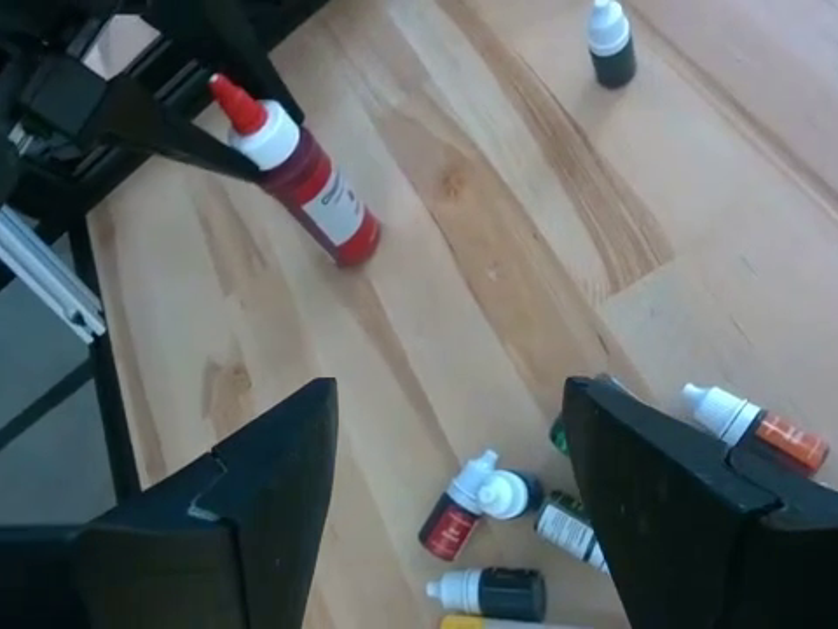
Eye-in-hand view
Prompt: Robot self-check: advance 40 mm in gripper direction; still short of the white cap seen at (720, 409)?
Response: yes

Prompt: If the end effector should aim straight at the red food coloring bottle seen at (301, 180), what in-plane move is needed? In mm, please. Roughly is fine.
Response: left: 58, up: 23

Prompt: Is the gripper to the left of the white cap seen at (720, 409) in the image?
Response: yes

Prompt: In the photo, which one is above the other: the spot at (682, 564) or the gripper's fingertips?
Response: the gripper's fingertips

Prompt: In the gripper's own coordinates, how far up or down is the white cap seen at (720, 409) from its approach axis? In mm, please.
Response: down: 48

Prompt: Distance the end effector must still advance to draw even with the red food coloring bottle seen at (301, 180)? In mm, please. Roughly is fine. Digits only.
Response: 157

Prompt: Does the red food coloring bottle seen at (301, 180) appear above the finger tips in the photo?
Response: yes

